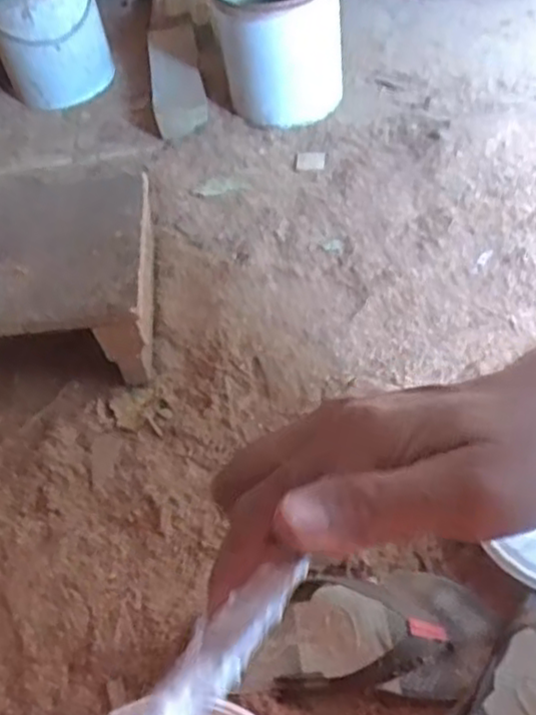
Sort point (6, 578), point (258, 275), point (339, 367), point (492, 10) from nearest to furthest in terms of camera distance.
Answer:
point (6, 578) → point (339, 367) → point (258, 275) → point (492, 10)

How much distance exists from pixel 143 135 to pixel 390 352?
50.3 cm

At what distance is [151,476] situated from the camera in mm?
759

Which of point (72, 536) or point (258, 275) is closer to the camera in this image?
point (72, 536)

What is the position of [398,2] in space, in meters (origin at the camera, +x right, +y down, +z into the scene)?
(0.215, -0.587, 1.196)

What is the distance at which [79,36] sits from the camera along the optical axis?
3.448 feet

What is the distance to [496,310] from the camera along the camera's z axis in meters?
0.842

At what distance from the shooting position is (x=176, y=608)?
67.3 cm

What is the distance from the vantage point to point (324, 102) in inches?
40.86

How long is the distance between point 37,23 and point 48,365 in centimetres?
51.1

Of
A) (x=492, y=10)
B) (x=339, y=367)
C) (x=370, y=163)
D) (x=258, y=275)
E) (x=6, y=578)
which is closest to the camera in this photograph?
(x=6, y=578)

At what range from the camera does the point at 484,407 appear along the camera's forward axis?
25.9 cm

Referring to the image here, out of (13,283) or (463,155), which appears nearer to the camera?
(13,283)

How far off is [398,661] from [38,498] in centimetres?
38.7

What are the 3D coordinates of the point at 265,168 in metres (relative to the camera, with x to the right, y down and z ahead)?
(-0.003, -0.262, 1.002)

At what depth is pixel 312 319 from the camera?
2.820ft

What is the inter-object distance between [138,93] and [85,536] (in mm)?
702

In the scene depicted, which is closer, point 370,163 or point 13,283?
point 13,283

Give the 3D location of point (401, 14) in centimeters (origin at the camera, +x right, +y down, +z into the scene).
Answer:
(21.8, -56.3, 118.7)

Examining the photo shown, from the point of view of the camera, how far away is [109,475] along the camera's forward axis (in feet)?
2.497

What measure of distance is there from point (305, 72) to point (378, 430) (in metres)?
0.849

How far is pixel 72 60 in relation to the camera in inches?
41.33

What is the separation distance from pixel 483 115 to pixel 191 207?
399mm
